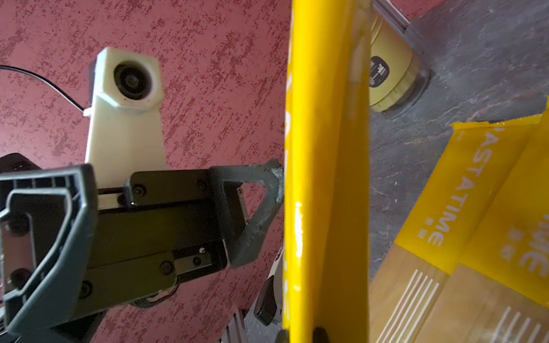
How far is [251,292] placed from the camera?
670mm

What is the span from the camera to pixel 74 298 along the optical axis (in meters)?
0.123

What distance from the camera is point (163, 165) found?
20.7 centimetres

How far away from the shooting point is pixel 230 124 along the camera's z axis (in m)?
0.634

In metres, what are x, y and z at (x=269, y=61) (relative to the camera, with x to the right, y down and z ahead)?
(-0.009, -0.221, 0.647)

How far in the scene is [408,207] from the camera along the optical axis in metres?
0.347

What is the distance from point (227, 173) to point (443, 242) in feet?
0.657

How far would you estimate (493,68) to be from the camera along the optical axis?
1.126 feet

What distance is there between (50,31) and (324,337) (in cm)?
68.4

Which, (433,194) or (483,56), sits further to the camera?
(483,56)

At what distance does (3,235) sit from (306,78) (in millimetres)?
140

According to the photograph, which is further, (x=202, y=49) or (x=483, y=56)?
(x=202, y=49)

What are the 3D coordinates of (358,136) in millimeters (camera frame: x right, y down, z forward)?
(24, -9, 81)

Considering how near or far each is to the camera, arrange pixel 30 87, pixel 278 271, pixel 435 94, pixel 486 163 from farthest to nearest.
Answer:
pixel 30 87 > pixel 278 271 > pixel 435 94 > pixel 486 163

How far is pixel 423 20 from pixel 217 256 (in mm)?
618

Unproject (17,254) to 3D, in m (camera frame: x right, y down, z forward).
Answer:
(-0.107, 0.033, 0.130)

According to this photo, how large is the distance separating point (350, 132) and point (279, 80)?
601 mm

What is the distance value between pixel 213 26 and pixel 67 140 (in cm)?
34.3

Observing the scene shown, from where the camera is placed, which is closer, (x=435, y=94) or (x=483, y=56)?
(x=483, y=56)

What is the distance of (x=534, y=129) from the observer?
0.763 feet

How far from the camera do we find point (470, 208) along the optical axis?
24.3cm

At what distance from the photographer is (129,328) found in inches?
24.13

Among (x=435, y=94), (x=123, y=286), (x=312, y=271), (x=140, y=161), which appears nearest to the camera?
(x=312, y=271)
